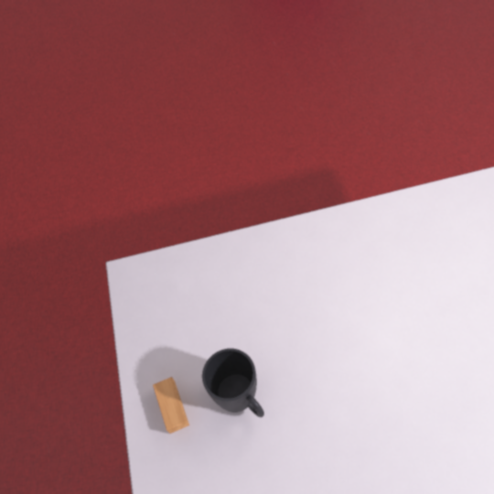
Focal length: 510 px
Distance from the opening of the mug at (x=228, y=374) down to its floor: 3.9 inches
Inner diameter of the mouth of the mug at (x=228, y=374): 2.9 inches
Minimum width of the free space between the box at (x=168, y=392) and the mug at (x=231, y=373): 2.0 inches
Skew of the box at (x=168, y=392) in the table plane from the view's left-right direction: 68°
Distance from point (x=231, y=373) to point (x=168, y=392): 4.2 inches
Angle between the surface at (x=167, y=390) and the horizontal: 0°
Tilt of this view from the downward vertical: 32°
